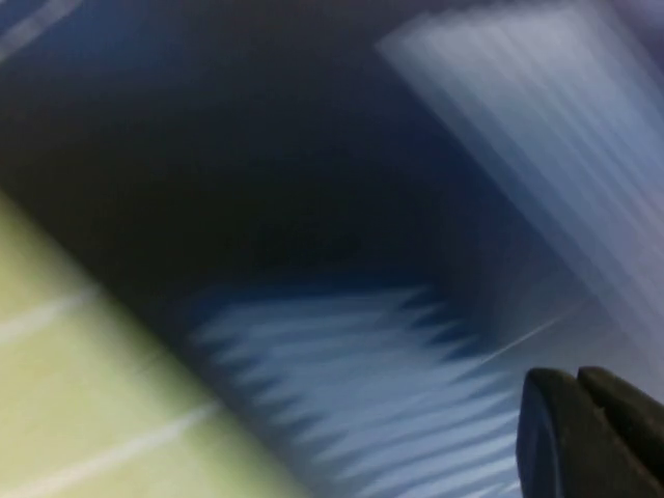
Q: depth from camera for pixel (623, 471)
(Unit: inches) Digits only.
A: 3.0
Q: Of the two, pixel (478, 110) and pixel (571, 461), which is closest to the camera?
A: pixel (571, 461)
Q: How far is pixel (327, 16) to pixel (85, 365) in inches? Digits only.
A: 4.1
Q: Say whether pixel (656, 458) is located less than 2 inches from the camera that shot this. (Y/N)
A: N
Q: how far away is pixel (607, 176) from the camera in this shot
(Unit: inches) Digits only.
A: 6.8
